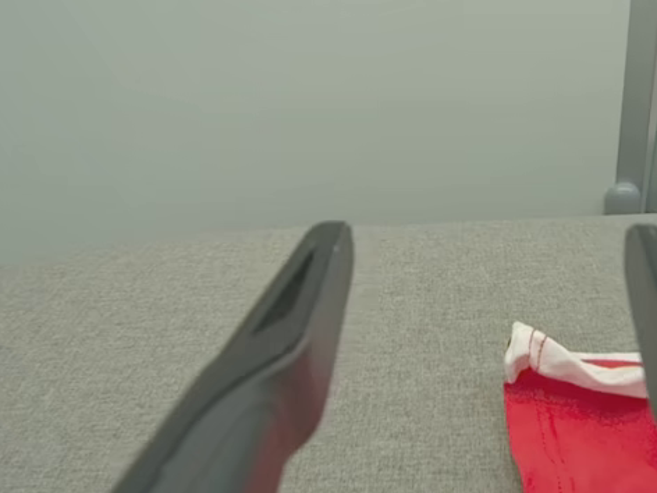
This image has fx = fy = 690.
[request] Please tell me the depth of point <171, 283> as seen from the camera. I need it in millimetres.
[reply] About 409 mm.
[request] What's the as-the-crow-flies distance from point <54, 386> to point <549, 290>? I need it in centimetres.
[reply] approx 24.1 cm
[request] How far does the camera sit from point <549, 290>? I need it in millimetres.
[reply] It's roughly 344 mm from the lens.
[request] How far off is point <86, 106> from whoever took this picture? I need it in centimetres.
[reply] About 74.3 cm.
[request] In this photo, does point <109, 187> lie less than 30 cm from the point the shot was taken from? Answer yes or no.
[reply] no
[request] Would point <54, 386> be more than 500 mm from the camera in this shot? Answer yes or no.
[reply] no
